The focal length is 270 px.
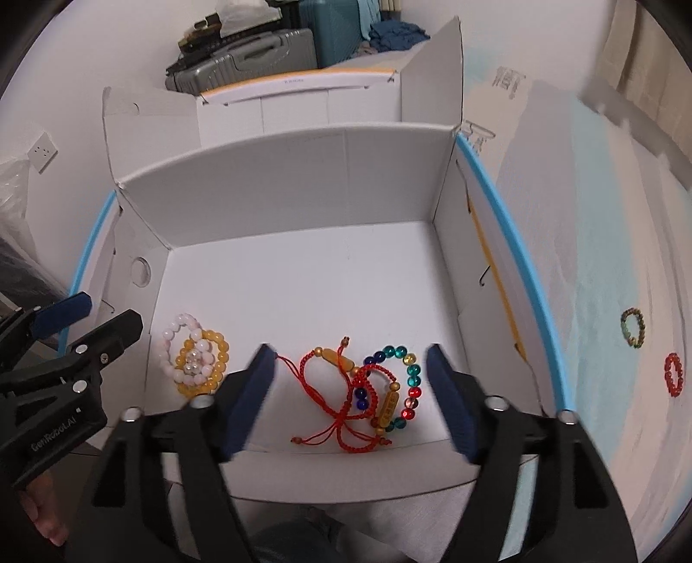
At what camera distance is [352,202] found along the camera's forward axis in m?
0.259

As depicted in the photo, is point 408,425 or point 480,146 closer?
point 408,425

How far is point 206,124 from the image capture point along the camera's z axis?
0.349 metres

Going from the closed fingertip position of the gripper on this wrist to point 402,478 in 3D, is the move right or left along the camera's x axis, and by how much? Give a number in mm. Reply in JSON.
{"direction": "right", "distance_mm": 22}

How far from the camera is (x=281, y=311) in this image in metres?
0.244

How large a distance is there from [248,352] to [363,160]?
19.9 cm

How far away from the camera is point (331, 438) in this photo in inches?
7.51

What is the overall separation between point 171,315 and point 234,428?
244 mm

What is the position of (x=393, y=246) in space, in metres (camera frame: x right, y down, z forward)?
(0.041, -0.038, 0.274)

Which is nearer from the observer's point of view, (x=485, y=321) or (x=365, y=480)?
(x=365, y=480)

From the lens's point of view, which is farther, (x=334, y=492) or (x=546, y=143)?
(x=546, y=143)

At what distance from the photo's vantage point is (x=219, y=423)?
0.064 m

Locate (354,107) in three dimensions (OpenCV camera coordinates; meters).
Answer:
(0.001, -0.282, 0.363)

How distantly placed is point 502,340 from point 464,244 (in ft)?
0.288

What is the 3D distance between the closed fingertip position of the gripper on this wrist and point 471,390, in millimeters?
63

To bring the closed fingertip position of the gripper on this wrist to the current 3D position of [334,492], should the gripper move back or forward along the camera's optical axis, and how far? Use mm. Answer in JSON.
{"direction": "back", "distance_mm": 39}

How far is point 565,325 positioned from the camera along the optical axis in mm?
223

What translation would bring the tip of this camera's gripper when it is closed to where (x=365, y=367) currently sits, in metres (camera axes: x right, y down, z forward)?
(0.008, 0.033, 0.081)

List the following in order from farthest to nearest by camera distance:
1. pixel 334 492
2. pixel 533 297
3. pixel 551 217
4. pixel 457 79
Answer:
pixel 551 217
pixel 457 79
pixel 533 297
pixel 334 492

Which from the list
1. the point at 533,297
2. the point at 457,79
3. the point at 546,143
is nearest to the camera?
the point at 533,297

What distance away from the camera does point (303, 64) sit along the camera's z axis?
0.644m

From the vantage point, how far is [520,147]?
1.297 feet

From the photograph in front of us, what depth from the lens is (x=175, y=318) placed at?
23.5cm

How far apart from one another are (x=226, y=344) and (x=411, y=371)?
0.554 ft

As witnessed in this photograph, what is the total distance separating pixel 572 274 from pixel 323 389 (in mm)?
320

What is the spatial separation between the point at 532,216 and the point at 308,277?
0.305 m

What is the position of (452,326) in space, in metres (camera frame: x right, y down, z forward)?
(0.091, 0.040, 0.232)
